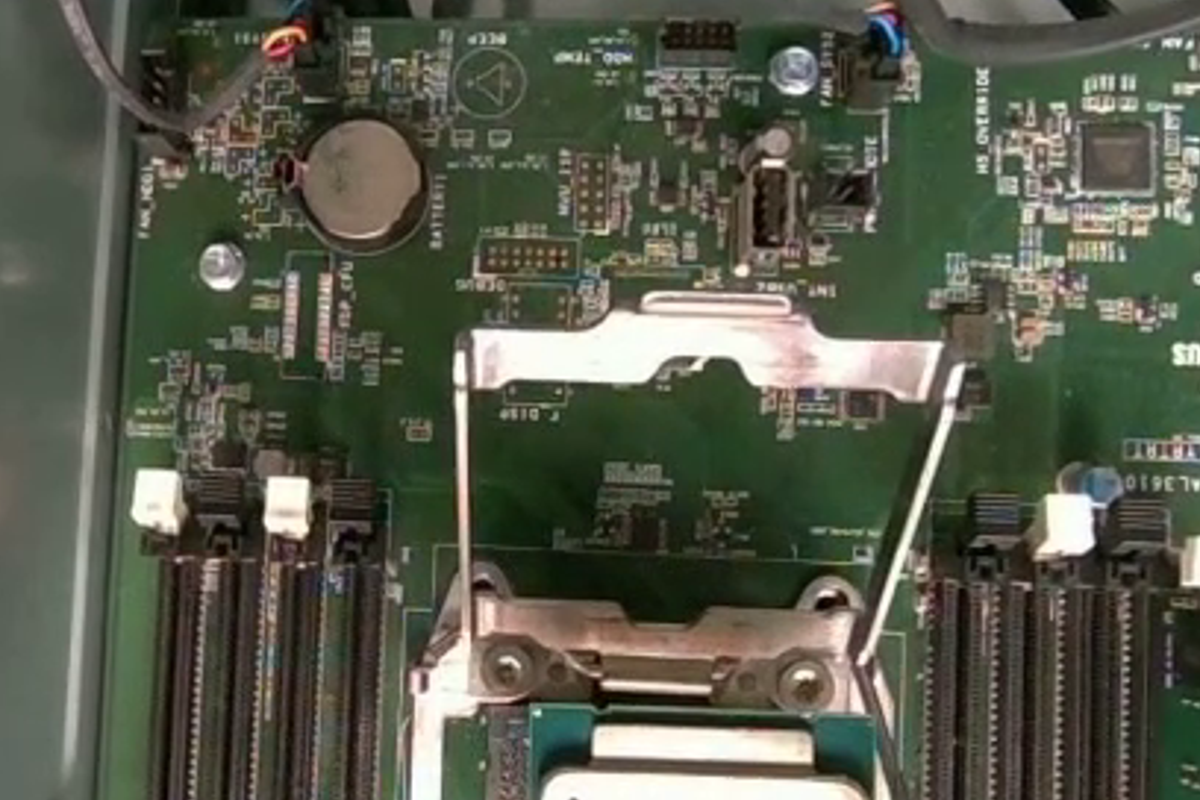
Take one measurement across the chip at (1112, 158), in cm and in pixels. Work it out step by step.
Real size ≈ 1.2 cm
Opposite edges: (1077, 158), (1154, 158)
Size in the image = 1154 - 1077 = 77 px
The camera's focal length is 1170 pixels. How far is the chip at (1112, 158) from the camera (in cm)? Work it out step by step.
Depth = focal length · real size / size in the image = 1170 · 1.2 / 77 = 18.2 cm
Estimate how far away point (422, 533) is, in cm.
19.1
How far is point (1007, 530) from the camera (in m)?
0.167
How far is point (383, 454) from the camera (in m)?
0.193
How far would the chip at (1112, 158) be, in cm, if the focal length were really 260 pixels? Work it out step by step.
Depth = focal length · real size / size in the image = 260 · 1.2 / 77 = 4.1 cm
